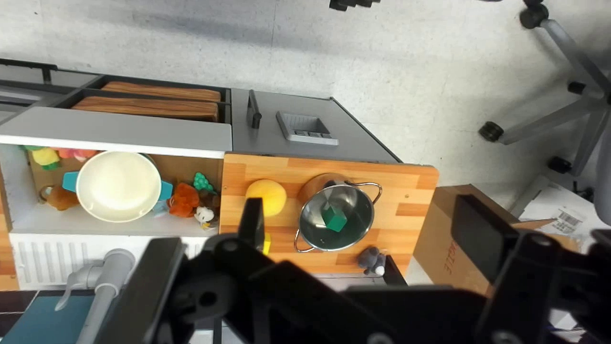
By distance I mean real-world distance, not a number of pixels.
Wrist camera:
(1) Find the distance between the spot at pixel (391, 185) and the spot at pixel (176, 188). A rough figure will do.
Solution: About 39 centimeters.
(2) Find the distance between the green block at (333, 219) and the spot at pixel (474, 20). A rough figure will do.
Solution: About 90 centimeters.
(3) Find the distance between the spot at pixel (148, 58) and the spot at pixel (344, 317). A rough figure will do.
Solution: About 108 centimeters.
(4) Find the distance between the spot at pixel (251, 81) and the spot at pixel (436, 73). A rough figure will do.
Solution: About 61 centimeters.
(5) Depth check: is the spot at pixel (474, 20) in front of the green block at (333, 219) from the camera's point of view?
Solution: No
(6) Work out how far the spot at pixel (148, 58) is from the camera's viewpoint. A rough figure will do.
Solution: The spot at pixel (148, 58) sits about 99 centimeters away.
